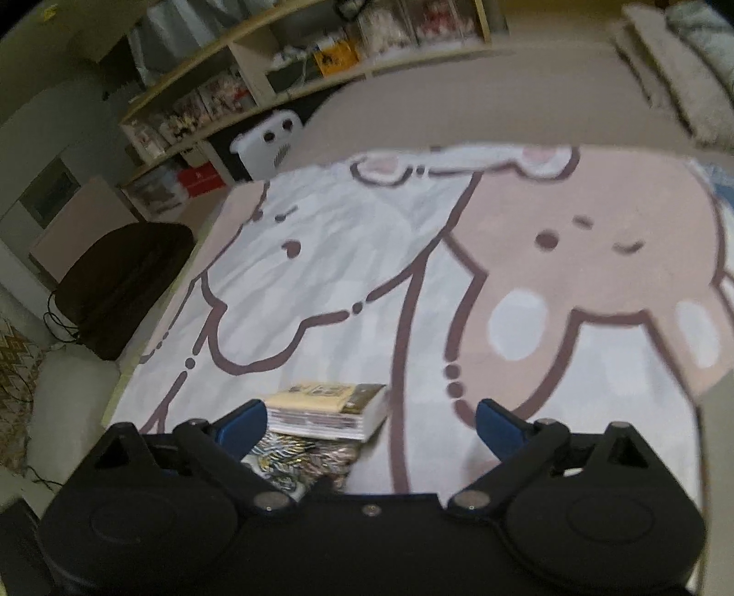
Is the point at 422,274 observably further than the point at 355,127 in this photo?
No

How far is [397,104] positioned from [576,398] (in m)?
0.618

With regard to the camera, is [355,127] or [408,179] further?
[355,127]

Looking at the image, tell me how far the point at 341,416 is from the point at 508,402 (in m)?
0.116

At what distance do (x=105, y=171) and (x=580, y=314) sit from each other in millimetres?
1955

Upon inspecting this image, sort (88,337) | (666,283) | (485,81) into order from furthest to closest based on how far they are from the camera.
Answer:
(88,337) > (485,81) > (666,283)

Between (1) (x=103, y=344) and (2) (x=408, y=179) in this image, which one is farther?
(1) (x=103, y=344)

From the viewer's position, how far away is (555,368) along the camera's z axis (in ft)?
0.728

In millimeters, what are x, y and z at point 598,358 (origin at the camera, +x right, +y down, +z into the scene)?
(167, 31, 212)

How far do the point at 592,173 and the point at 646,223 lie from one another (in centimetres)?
9.2

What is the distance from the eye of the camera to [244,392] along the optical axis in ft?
0.950

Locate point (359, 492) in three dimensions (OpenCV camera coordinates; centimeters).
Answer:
(-1.0, 12.3, 21.7)

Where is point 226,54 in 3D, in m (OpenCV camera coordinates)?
(-0.537, -0.957, 0.878)

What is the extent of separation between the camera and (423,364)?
258mm

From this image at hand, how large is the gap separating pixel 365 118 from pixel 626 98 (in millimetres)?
532

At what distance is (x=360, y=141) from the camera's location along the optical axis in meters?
0.522

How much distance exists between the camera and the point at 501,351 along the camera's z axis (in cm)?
24.3

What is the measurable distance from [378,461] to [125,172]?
188.4cm

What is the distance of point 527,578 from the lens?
0.116ft

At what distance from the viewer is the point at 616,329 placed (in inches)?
8.57

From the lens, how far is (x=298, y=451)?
215 millimetres

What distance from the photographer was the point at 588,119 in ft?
1.325

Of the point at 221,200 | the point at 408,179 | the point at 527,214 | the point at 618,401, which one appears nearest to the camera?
the point at 618,401
